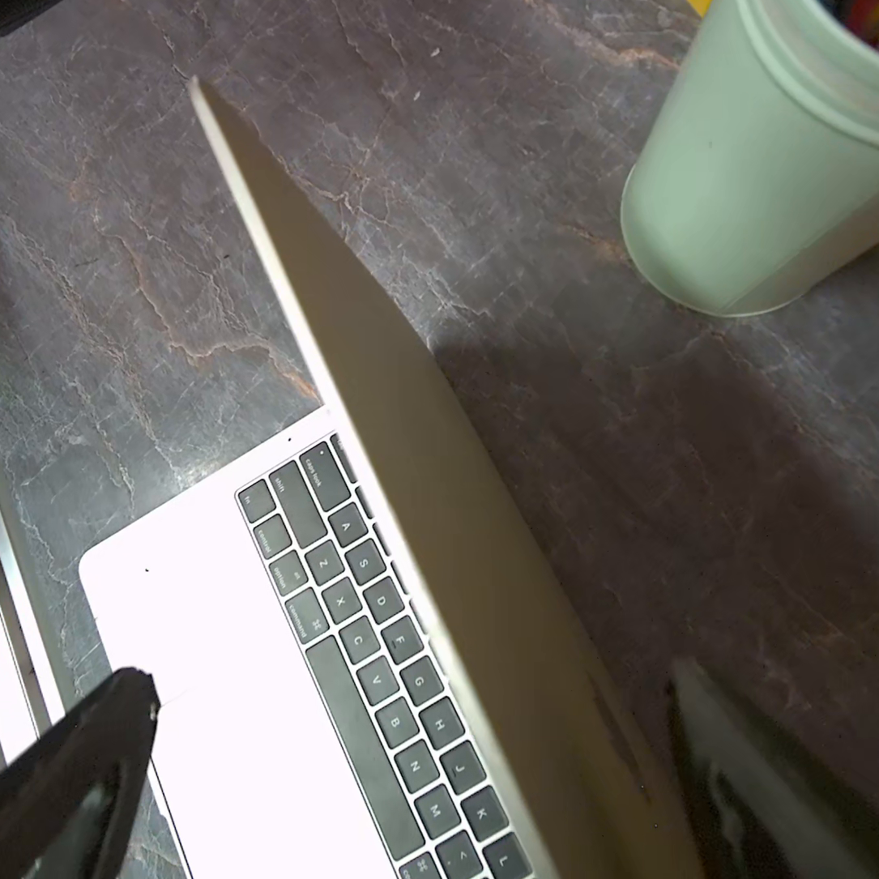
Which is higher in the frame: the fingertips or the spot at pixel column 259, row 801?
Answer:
the fingertips
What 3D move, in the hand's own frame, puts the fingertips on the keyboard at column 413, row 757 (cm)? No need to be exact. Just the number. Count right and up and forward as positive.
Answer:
[0, -17, 9]
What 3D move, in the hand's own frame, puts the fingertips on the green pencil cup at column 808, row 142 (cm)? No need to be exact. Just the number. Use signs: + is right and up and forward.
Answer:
[12, 8, 11]
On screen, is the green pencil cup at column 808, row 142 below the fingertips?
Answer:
no
